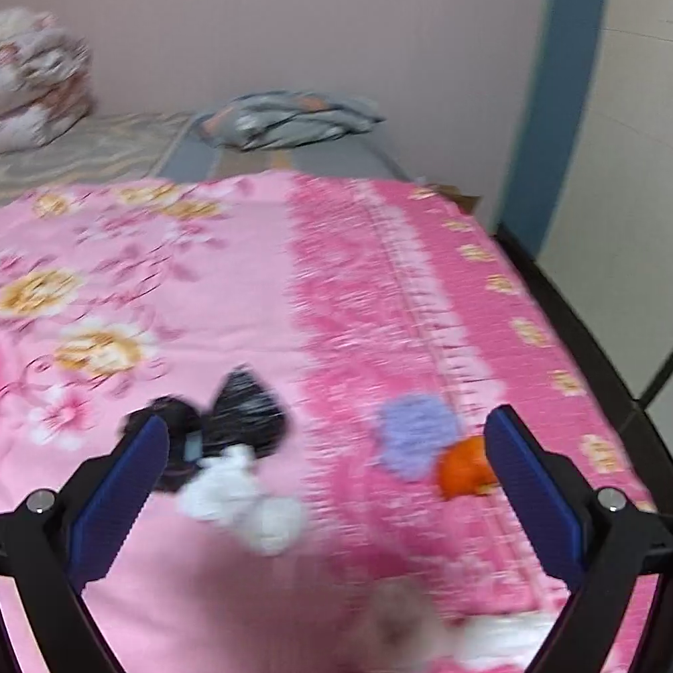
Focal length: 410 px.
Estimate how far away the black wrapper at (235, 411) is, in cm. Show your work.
True size ≈ 5.9 cm
Edge pixels: (207, 411), (288, 413)
Size in pixels = √((288 − 207)² + (413 − 411)²) = 81 px
Distance = focal length × true size ÷ size in pixels = 410 × 5.9 ÷ 81 = 29.9 cm
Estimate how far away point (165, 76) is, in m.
1.362
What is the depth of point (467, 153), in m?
1.594
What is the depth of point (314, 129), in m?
1.103
